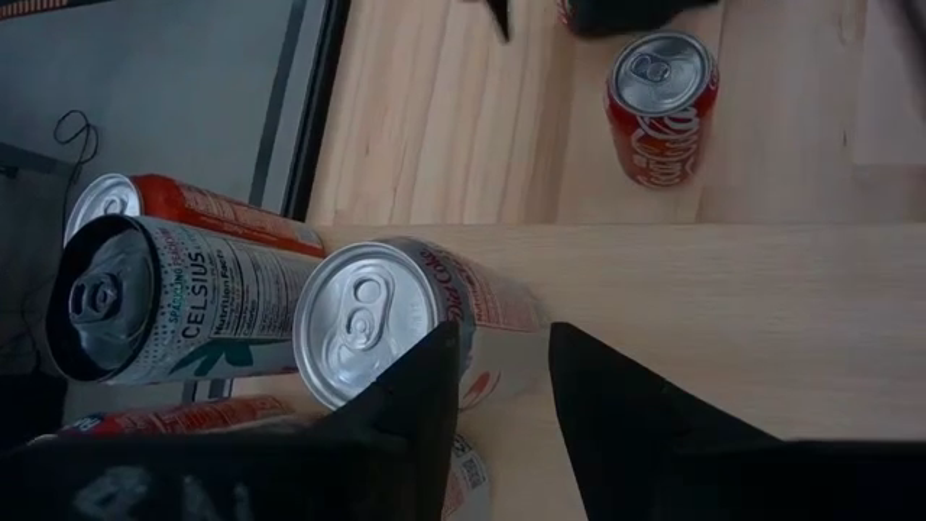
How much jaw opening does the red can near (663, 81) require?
6.6 centimeters
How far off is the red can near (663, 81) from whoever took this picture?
26.6 centimeters
